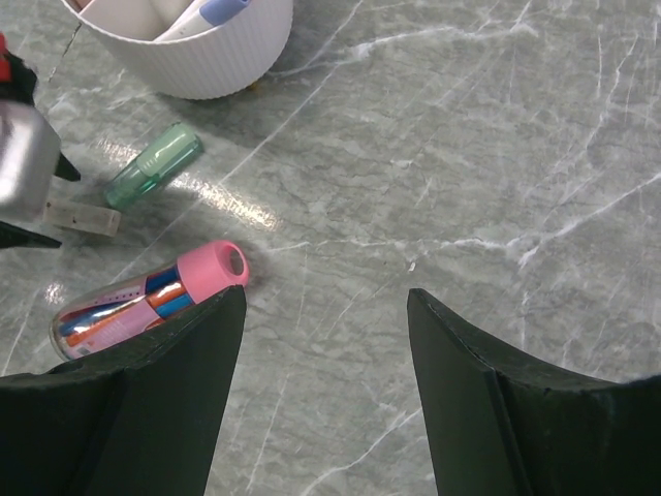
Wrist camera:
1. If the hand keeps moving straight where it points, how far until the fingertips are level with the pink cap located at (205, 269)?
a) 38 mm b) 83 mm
b)
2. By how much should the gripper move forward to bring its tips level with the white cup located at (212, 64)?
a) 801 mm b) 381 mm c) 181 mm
c)
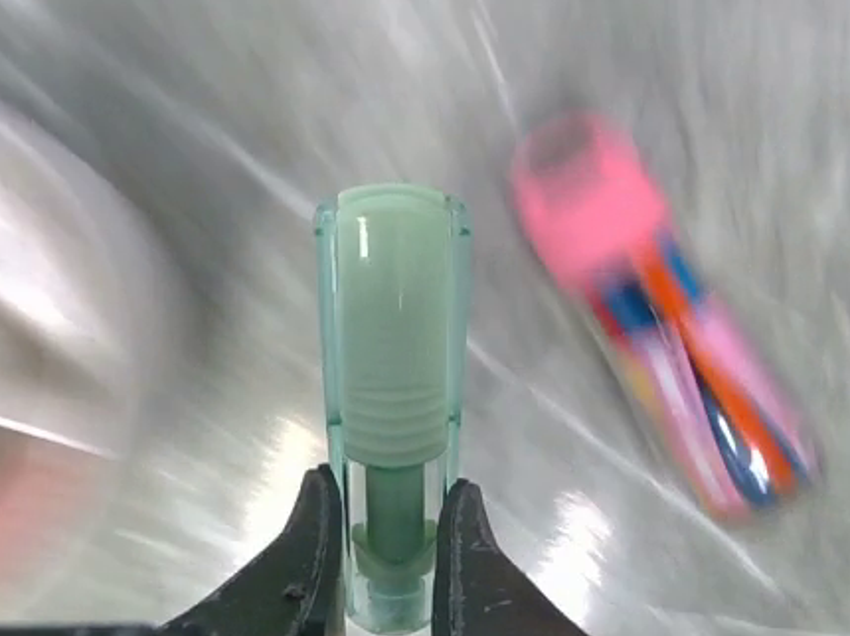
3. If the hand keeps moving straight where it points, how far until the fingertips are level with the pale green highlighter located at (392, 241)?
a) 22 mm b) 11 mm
a)
